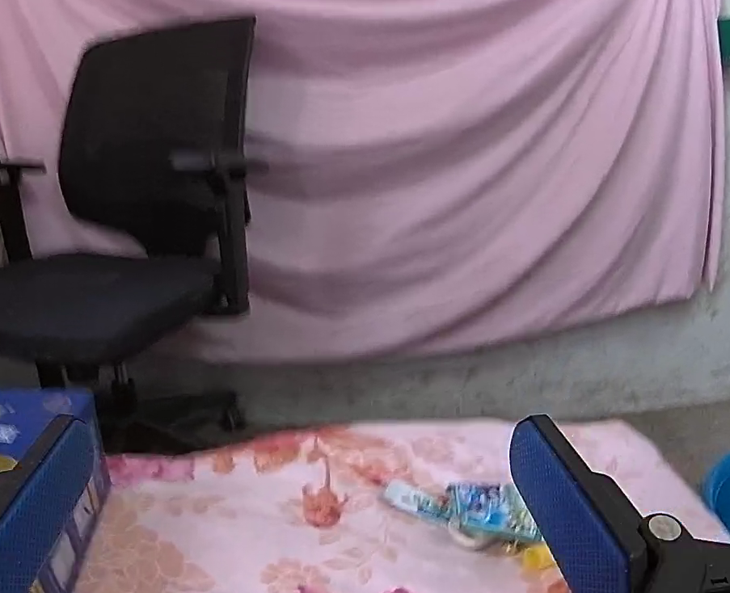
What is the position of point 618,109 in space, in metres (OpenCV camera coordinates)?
(0.602, -0.419, 0.989)

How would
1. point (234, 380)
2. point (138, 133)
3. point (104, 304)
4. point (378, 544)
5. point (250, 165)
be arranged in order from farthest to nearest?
point (234, 380), point (138, 133), point (250, 165), point (104, 304), point (378, 544)

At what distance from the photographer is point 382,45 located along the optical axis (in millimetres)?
943

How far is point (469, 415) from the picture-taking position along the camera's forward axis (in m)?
1.259

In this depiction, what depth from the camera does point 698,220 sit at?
1.055 m

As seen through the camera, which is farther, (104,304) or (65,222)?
(65,222)

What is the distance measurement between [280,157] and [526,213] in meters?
0.548

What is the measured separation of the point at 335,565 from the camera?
0.785 ft

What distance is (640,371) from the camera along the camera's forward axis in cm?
125.5

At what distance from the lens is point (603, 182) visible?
1020mm

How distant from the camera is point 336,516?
290 millimetres

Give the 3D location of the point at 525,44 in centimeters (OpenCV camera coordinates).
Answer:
(37.1, -54.4, 95.3)

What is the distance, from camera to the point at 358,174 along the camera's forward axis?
1.010 meters

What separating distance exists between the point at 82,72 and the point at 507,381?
4.111ft

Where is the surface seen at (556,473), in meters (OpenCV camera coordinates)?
(0.038, 0.034, 0.088)

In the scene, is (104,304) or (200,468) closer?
(200,468)

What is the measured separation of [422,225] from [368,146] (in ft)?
0.661

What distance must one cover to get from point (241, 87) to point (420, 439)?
0.695 metres

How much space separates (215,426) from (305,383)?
257 millimetres

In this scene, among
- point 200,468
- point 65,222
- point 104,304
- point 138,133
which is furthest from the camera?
point 65,222

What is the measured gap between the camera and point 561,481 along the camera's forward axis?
0.086 metres

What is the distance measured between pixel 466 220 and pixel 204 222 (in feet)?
1.802

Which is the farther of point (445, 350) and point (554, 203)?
point (445, 350)
